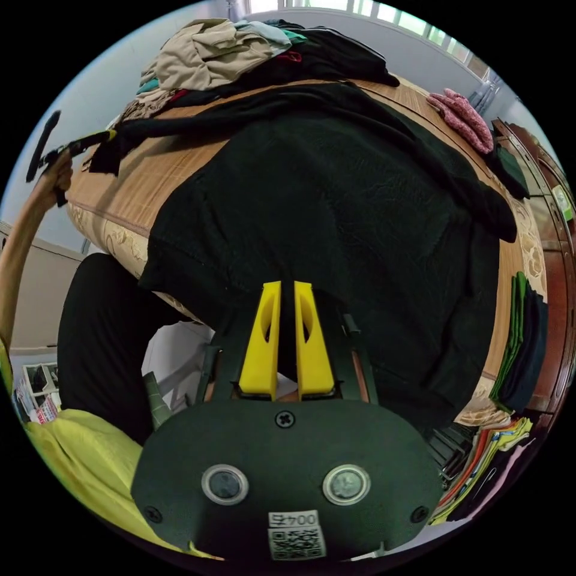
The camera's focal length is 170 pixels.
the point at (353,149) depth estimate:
23.3 centimeters
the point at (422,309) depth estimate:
20.1 centimeters
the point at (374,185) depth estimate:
22.3 centimeters
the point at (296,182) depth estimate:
22.1 centimeters
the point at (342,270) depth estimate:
21.1 centimeters
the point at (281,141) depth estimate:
22.3 centimeters
